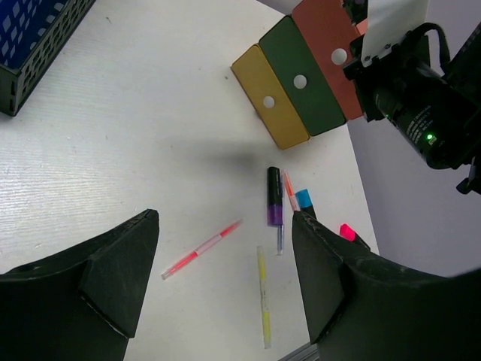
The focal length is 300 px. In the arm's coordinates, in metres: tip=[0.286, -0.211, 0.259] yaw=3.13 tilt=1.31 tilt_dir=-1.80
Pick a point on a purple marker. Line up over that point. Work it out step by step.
Purple marker: pixel (274, 186)
Where the gripper would land: (91, 255)
Error right in the picture ≈ 0.278 m
Error up in the picture ≈ 0.141 m
Picture right, in the arm's axes = (cos(yaw), sin(yaw)) = (cos(3.13), sin(3.13)) = (-1.000, 0.012)
Picture up, in the arm's axes = (-sin(yaw), cos(yaw)) = (-0.012, -1.000)
Move = error right · picture right + error up · picture up = 0.278 · (-1.000, 0.012) + 0.141 · (-0.012, -1.000) = (-0.280, -0.138) m
Target = tip + move = (0.286, -0.211) + (-0.280, -0.138) = (0.006, -0.349) m
Length of the move = √((-0.280)² + (-0.138)²) = 0.312 m
Lined up already (within 0.02 m)? 0.312 ≥ 0.02, so no
